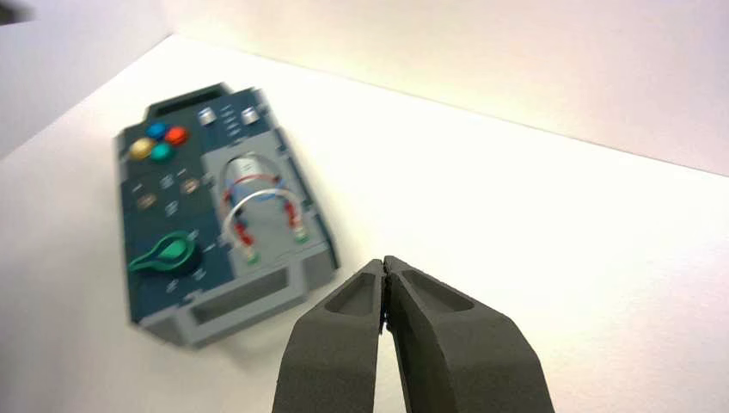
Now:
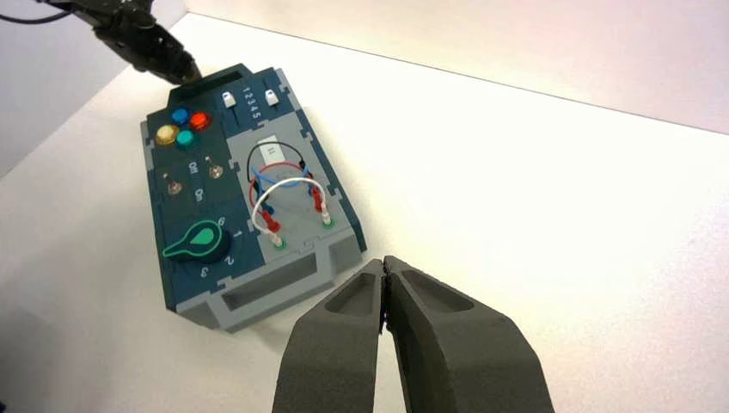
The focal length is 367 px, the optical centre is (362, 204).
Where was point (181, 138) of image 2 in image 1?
[156, 152]
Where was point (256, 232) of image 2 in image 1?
[228, 246]
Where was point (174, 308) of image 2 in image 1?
[140, 321]
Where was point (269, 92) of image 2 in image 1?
[247, 111]
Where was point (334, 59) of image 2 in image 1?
[314, 84]
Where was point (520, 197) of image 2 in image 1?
[490, 217]
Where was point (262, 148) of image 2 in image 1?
[237, 161]
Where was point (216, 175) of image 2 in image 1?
[190, 189]
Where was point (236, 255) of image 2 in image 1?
[206, 269]
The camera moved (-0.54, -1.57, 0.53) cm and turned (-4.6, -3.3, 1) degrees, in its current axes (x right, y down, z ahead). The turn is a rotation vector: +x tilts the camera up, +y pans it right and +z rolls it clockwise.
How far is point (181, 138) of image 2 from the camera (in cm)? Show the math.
Same point in image 1: (156, 152)
Lens distortion: small
Corrected for the turn = (156, 152) rotated by (4.6, 3.3, -1) degrees = (179, 127)
Shift in y = 127 - 138 = -11 px
Pixels from centre = 127 - 204 = -77 px
Depth = (focal length × move down - pixels from centre × move ahead) / shift = (367 × (-1.57) - (-77) × 0.53) / (-11) = (-576.19 - (-40.81)) / (-11) = -535.38 / (-11) = 48.7 cm
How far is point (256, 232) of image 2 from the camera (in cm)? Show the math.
Same point in image 1: (228, 246)
Lens distortion: small
Corrected for the turn = (228, 246) rotated by (4.6, 3.3, -1) degrees = (253, 218)
Shift in y = 218 - 232 = -14 px
Pixels from centre = 218 - 204 = 14 px
Depth = (focal length × move down - pixels from centre × move ahead) / shift = (367 × (-1.57) - 14 × 0.53) / (-14) = (-576.19 - 7.42) / (-14) = -583.61 / (-14) = 41.7 cm
